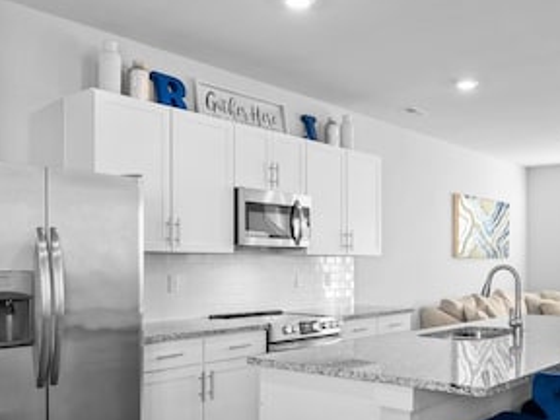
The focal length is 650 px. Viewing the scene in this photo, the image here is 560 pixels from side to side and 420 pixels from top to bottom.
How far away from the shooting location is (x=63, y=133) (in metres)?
3.71

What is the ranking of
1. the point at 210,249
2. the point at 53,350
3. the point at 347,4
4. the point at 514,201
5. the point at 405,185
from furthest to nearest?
the point at 514,201 → the point at 405,185 → the point at 210,249 → the point at 347,4 → the point at 53,350

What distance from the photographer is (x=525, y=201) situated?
923 centimetres

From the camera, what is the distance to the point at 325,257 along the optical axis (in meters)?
5.51

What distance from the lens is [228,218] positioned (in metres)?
4.31

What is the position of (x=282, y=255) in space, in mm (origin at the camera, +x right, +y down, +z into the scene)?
(32, 366, 5059)

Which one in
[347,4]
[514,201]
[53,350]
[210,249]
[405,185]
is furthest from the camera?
[514,201]

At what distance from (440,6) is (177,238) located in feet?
6.54

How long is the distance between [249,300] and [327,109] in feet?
6.18

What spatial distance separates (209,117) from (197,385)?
5.49 feet

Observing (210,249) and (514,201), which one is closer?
(210,249)

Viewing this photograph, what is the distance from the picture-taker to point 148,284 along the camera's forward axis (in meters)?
4.12

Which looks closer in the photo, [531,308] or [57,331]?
[57,331]

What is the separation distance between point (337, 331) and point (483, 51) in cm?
212

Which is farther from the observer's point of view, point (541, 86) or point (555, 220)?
point (555, 220)

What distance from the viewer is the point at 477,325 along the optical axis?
12.7 ft

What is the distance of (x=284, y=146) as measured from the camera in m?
4.76

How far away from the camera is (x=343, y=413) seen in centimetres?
235

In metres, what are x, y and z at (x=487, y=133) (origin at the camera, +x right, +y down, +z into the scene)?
(2.20, -0.80, 6.81)

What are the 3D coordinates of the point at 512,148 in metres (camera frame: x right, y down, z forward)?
(2.81, -0.73, 7.73)

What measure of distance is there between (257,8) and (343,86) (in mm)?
1624

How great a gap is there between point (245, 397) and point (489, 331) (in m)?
1.53

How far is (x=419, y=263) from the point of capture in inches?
268
